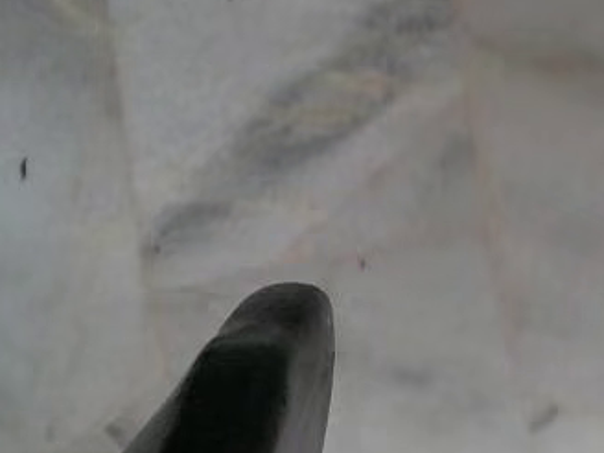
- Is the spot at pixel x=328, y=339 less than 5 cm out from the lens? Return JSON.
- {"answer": false}
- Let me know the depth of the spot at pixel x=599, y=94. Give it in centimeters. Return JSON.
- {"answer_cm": 77.8}
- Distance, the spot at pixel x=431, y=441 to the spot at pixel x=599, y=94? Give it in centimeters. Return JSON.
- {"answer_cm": 40.8}
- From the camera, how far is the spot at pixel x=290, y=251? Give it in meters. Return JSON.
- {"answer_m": 0.693}
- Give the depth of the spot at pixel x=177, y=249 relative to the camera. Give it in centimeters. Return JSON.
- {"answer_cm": 68.6}
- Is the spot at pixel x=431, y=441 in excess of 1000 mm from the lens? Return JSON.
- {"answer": false}
